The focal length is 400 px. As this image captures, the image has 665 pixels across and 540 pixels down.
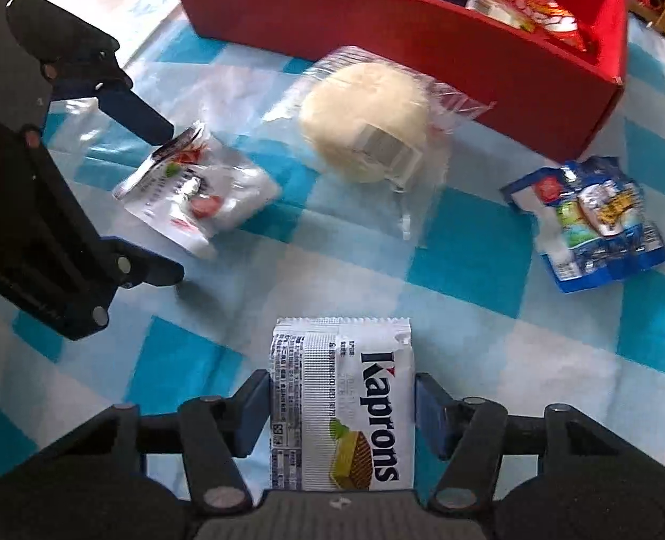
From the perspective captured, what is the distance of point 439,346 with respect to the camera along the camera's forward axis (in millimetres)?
162

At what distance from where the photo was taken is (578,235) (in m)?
0.158

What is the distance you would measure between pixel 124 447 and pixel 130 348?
0.128 m

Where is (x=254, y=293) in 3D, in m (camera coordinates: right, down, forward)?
(-0.036, 0.010, 0.179)

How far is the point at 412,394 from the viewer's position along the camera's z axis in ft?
0.423

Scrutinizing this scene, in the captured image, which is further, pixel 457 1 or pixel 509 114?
pixel 457 1

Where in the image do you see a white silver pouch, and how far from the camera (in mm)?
(198, 190), 180 mm

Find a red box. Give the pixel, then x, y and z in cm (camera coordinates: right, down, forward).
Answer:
[442, 52], at (5.3, -10.8, 16.8)

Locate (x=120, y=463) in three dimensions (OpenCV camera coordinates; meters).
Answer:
(-0.040, 0.035, 0.060)

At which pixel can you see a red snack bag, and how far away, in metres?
(542, 18), 0.187 metres

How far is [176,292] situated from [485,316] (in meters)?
0.145

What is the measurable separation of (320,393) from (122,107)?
0.170 meters

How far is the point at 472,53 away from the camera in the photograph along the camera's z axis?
0.521ft

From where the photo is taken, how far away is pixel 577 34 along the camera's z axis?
0.175 meters

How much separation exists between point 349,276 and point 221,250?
0.064 meters

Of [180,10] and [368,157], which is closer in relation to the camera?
[368,157]

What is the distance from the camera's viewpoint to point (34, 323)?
0.190 metres

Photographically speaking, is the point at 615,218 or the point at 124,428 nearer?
the point at 124,428

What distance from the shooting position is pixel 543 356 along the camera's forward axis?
156mm

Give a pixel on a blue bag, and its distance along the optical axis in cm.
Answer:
(596, 222), 15.7 cm

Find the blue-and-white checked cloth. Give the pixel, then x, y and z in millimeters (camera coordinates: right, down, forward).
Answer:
[469, 259], at (62, -5, 173)

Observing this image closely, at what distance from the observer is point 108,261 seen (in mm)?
129
